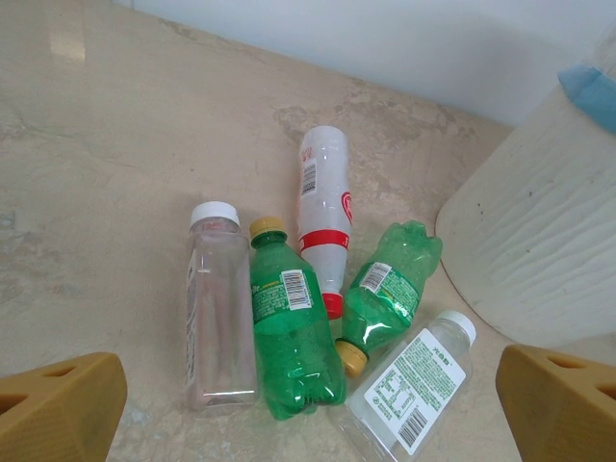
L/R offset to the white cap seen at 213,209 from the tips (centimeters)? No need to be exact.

Looks like 8 centimeters left.

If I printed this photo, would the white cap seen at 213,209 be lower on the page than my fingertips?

No.

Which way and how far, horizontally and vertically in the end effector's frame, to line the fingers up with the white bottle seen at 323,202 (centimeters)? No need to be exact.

Go 2 centimeters right and 6 centimeters down.

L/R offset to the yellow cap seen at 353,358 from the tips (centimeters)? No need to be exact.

Looks like 4 centimeters right.

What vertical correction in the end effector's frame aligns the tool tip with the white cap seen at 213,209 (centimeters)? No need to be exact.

It's 5 centimeters down in the gripper's frame.

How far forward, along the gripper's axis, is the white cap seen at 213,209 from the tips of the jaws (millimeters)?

212 millimeters or so.

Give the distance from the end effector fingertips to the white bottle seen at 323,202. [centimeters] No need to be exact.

The gap is 27 centimeters.

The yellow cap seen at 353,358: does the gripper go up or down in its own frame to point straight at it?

Move the gripper down.

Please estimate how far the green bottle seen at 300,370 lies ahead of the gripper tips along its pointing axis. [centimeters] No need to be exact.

12 centimeters forward.

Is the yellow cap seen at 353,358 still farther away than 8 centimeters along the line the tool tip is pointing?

yes

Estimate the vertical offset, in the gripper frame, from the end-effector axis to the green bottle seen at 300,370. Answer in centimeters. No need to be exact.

The gripper should go 13 centimeters down.

